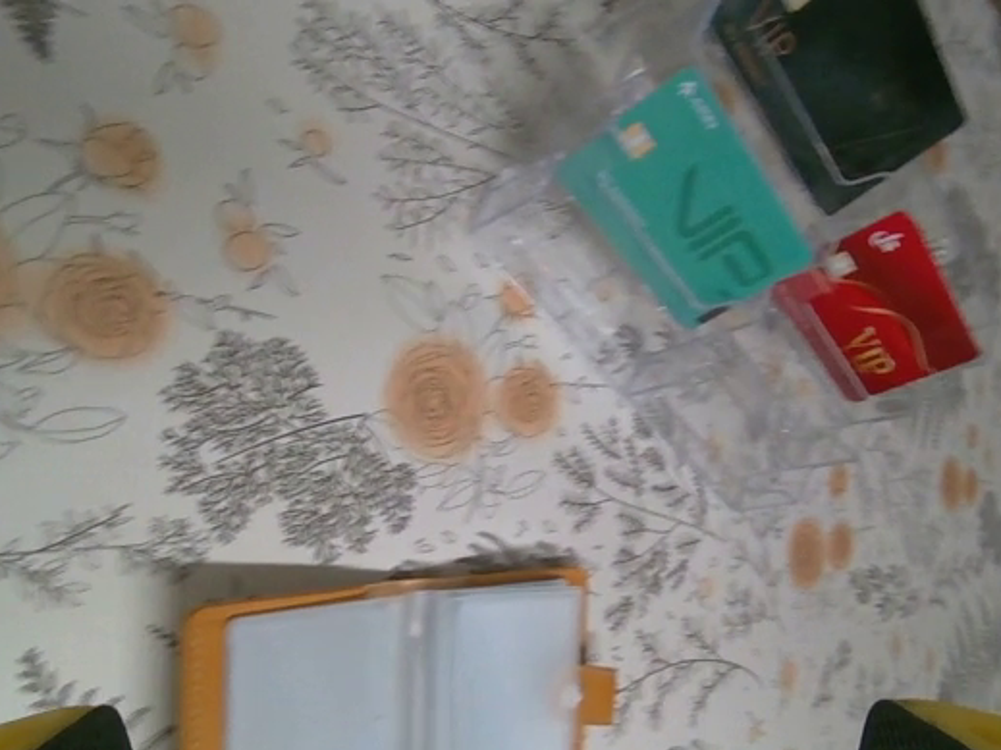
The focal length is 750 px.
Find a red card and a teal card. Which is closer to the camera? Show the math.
Red card: pixel (878, 305), depth ≈ 30.1 cm
Teal card: pixel (689, 197), depth ≈ 26.0 cm
Comparison: 26.0 < 30.1
Closer: teal card
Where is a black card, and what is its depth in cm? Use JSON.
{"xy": [841, 76], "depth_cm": 25.0}
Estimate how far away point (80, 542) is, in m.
0.187
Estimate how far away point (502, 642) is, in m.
0.259
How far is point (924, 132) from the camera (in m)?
0.265
